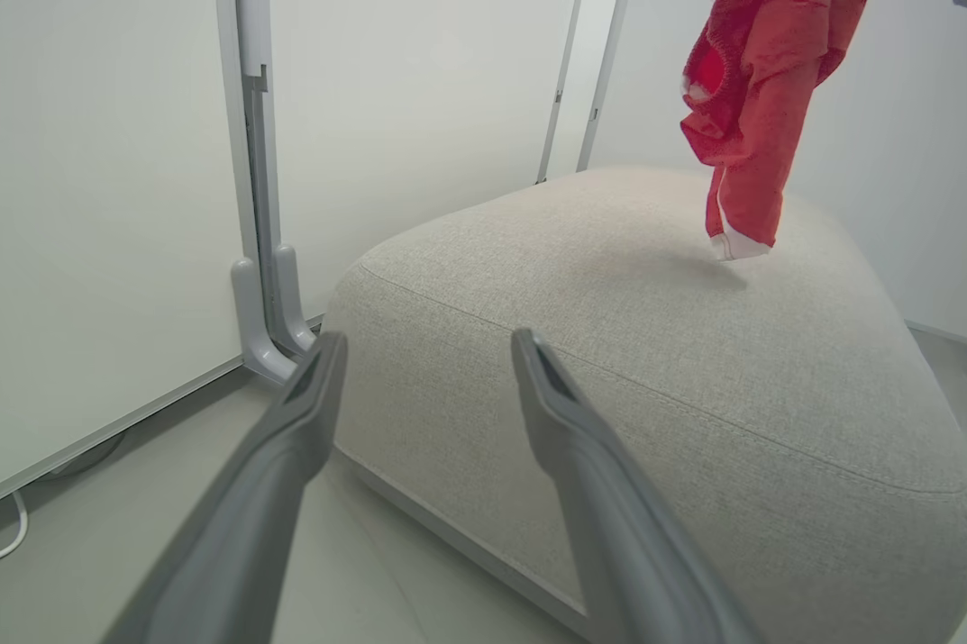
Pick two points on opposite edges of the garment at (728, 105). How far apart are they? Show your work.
Real span ≈ 10.2 cm
Endpoints: (682, 88), (801, 132)
Span in the image = √((801 - 682)² + (132 - 88)²) = 127 px
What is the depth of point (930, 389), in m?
0.308
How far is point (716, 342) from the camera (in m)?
0.326
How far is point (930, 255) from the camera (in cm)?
96.8
